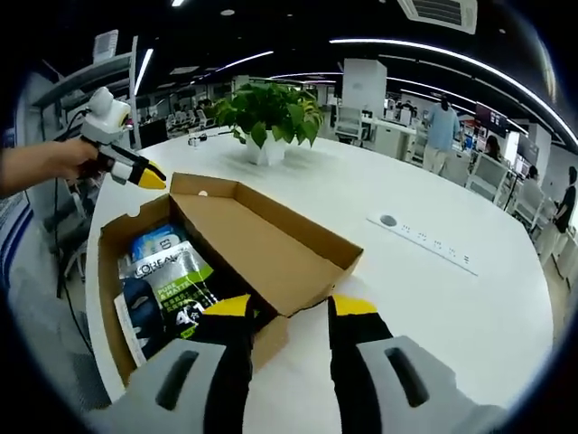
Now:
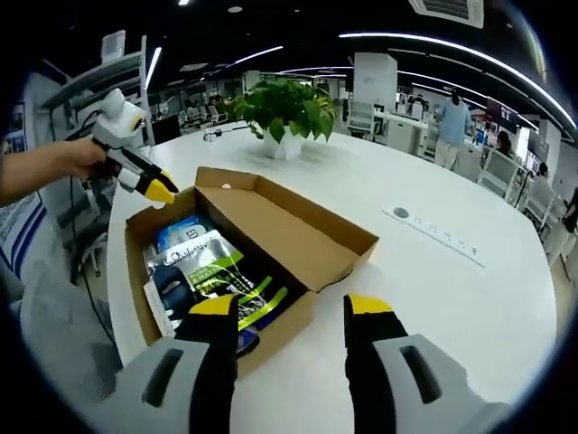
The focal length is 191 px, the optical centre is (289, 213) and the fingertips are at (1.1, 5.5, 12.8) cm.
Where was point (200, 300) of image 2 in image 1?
[167, 318]
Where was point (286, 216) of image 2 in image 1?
[265, 226]
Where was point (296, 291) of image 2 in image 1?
[267, 314]
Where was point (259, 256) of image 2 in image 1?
[228, 273]
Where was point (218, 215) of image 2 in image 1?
[190, 226]
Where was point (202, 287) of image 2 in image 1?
[170, 305]
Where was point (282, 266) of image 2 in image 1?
[250, 286]
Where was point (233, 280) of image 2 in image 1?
[201, 298]
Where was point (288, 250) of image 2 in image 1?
[260, 265]
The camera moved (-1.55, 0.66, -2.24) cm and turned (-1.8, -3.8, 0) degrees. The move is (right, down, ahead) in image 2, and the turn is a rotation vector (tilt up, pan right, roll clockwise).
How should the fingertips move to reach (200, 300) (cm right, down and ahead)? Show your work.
Match in image 1: (167, 318)
Lens distortion: too large to triangulate
Depth ~ 16.6 cm
Right of the camera ~ -9.2 cm
Down from the camera ~ 8.9 cm
From the fingertips = (right, down, depth) - fingertips = (-9.2, 8.9, 16.6) - (1.1, 5.5, 12.8) = (-10.3, 3.4, 3.8) cm
Between the fingers? no
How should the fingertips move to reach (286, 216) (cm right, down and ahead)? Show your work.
Match in image 1: (265, 226)
Lens distortion: small
Without the rotation = (265, 226) rotated by (1.8, 3.8, 0) degrees = (278, 220)
Disparity in x = 278 - 286 = -8 px, too small to triangulate
Depth ~ 34.2 cm
Right of the camera = (x - centre x) * depth / focal length = (286 - 289) * 34.2 / 191 = -0.5 cm
Down from the camera = (y - centre y) * depth / focal length = (216 - 213) * 34.2 / 191 = 0.5 cm
From the fingertips = (right, down, depth) - fingertips = (-0.5, 0.5, 34.2) - (1.1, 5.5, 12.8) = (-1.6, -5.0, 21.4) cm
Between the fingers? no
